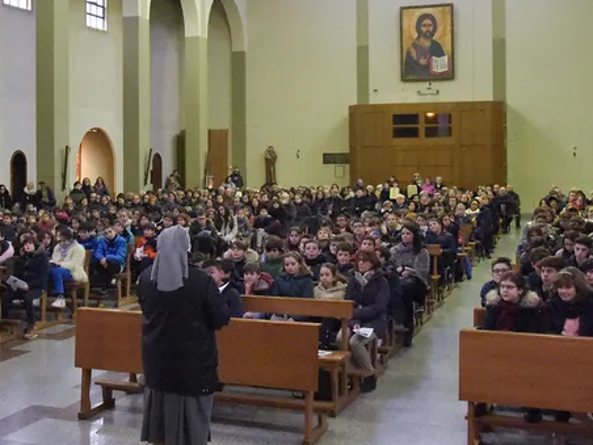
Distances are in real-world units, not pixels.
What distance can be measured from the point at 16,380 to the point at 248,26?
857 inches

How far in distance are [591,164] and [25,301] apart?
65.7 feet

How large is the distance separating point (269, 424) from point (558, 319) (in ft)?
7.02

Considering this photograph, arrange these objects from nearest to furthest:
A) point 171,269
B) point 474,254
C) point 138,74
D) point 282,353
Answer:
point 171,269
point 282,353
point 474,254
point 138,74

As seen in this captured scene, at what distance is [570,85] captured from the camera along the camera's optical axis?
2626 cm

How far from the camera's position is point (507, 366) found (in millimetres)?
5867

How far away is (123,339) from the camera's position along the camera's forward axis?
657 cm

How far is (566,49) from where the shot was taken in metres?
26.2

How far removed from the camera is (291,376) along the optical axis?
619cm

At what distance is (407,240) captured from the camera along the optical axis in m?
10.3

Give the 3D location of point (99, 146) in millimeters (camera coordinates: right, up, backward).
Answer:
(-5885, 2265, -26390)

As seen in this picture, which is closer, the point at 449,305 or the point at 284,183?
the point at 449,305

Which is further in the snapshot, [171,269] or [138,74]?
[138,74]

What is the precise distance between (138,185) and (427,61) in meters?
10.5

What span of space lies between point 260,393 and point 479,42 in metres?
20.9

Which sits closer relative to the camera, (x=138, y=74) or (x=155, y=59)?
(x=138, y=74)

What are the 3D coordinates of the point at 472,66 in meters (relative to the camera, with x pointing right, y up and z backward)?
(5.08, 4.55, -26.79)

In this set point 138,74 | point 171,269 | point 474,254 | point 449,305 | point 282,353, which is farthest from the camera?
point 138,74

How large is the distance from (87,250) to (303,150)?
1668cm

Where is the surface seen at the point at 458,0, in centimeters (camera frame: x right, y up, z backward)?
(469, 648, -2675)

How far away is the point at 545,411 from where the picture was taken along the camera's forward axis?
6.86m

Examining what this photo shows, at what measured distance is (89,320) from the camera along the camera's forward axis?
661 centimetres

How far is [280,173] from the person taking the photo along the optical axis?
28.5 metres
